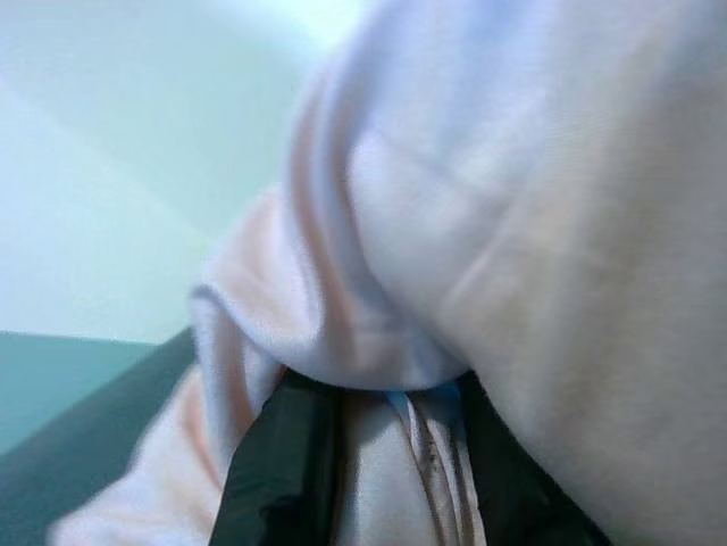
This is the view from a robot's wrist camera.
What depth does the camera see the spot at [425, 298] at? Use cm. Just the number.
6.9
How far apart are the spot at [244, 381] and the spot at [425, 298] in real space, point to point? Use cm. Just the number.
3.8
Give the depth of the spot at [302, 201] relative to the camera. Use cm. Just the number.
7.5
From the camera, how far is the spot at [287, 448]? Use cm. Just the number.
7.3
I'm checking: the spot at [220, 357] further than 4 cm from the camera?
Yes
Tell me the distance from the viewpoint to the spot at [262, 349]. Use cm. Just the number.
7.8
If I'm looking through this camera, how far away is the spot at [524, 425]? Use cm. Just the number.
6.6
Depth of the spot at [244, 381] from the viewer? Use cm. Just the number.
8.4
